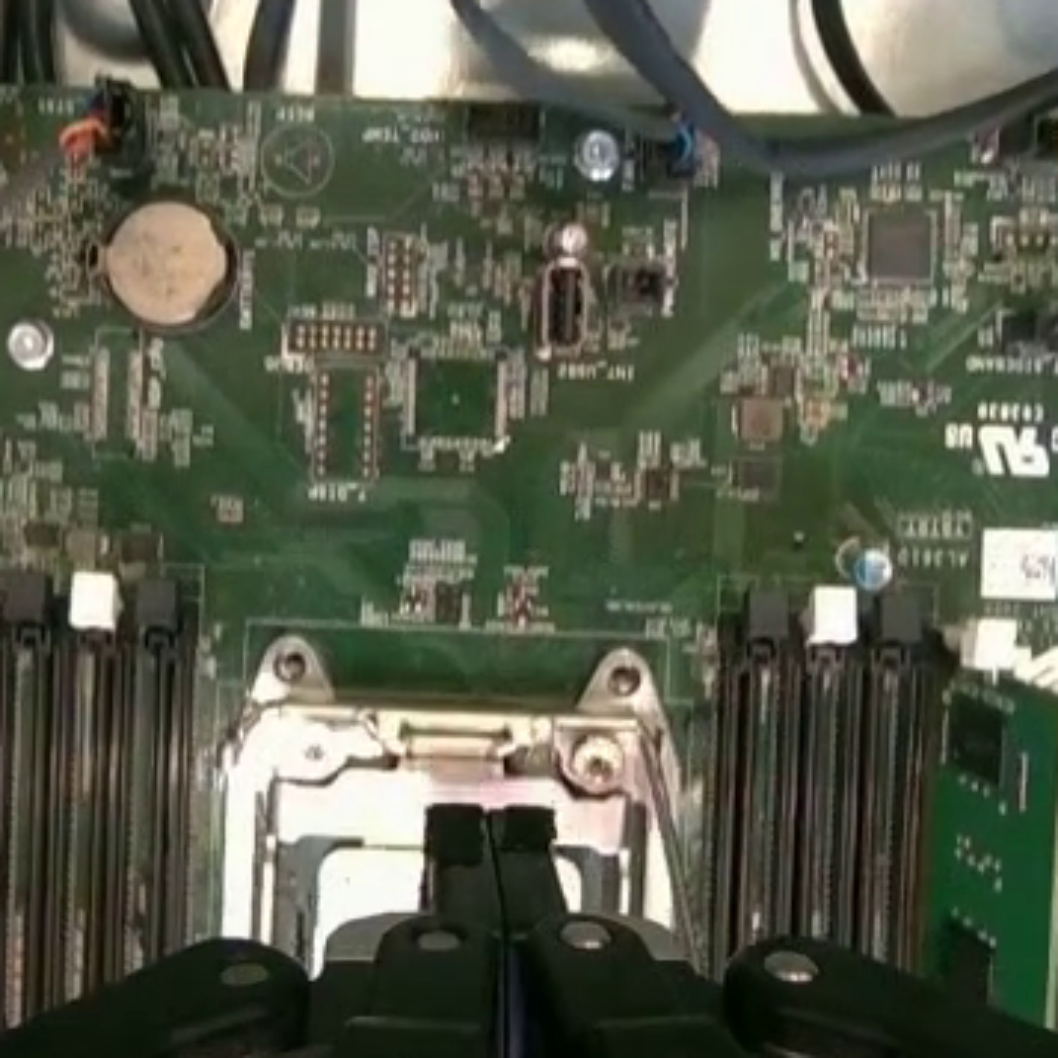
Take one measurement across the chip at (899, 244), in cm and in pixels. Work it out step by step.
Real size: about 1.2 cm
Opposite edges: (899, 208), (899, 283)
Size in the image = 283 - 208 = 75 px
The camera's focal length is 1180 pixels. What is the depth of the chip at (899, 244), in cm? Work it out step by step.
Depth = focal length * real size / size in the image = 1180 * 1.2 / 75 = 18.9 cm
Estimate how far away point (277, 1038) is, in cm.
10.2
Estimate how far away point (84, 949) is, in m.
0.196
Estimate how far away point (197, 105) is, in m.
0.199
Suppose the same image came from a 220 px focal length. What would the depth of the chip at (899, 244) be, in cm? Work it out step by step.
Depth = focal length * real size / size in the image = 220 * 1.2 / 75 = 3.5 cm
